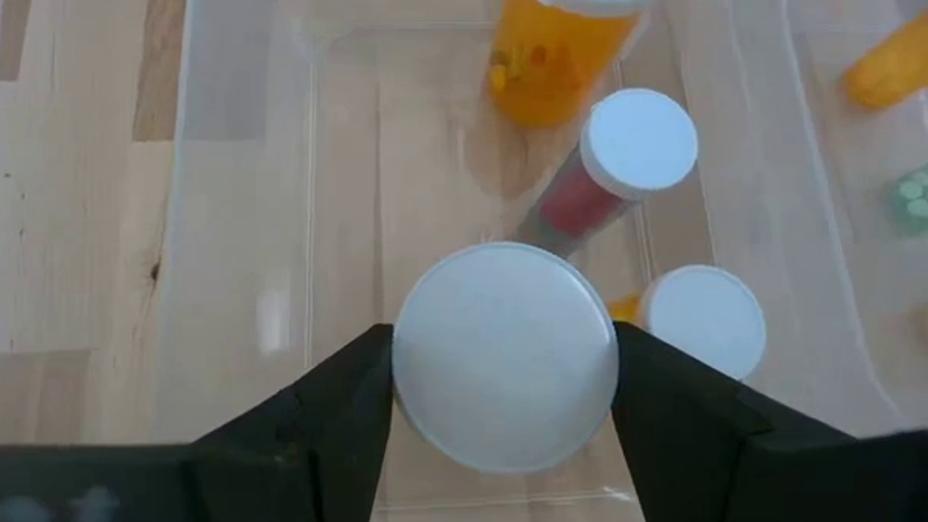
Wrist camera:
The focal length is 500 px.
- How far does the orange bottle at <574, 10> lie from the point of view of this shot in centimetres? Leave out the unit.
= 12.4
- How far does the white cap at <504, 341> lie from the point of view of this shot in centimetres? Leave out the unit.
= 9.4
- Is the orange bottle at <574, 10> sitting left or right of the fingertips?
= right
